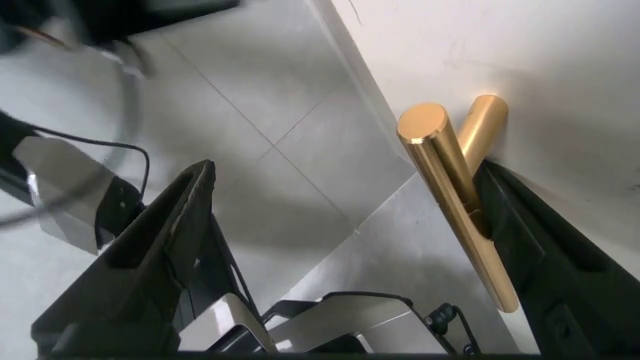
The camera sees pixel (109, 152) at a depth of 73 centimeters.
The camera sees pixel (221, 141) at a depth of 83 centimeters.
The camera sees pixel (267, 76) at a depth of 79 centimeters.
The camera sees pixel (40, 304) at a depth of 82 centimeters.
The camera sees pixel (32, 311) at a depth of 82 centimeters.
